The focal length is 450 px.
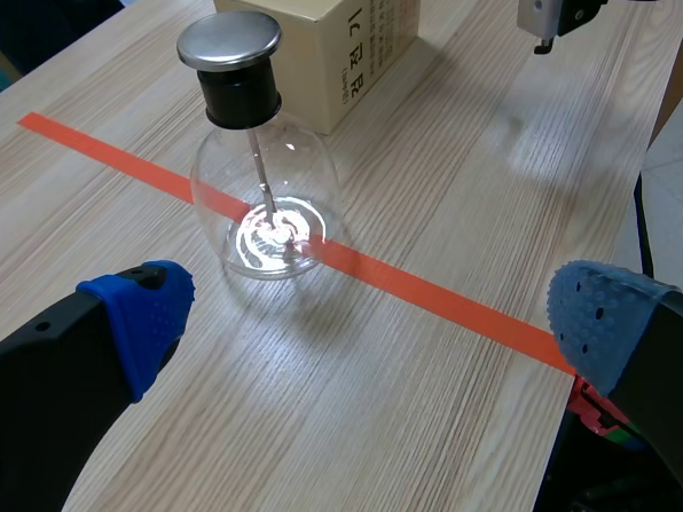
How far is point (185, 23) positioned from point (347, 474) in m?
0.506

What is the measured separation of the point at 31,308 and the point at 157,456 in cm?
15.2

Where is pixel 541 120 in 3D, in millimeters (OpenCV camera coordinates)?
(169, -114, 382)

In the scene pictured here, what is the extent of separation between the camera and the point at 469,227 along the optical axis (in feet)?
1.070

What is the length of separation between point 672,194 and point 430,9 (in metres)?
1.141

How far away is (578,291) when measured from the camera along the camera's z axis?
0.098m

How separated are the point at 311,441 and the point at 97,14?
65.4cm

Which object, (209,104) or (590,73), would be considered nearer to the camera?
(209,104)

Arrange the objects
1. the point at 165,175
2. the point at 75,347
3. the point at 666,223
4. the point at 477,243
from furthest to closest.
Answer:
1. the point at 666,223
2. the point at 165,175
3. the point at 477,243
4. the point at 75,347

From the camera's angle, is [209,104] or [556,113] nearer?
[209,104]

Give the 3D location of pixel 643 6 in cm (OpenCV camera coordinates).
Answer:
(30.8, -25.5, 46.3)

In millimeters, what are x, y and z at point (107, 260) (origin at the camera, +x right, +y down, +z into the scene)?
(-175, 3, 333)

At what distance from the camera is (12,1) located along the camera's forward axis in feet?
1.648

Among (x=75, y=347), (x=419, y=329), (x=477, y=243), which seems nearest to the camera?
(x=75, y=347)

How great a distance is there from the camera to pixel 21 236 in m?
0.353

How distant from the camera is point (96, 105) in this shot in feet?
1.445

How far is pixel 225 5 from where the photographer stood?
1.123 feet

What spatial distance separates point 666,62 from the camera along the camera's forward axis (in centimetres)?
41.1

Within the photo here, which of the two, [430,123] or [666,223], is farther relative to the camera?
[666,223]

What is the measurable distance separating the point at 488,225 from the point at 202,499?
0.831 feet

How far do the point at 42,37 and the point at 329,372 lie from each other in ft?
1.788

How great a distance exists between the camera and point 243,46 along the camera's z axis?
20.6 centimetres

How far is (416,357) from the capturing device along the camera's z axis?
274 millimetres
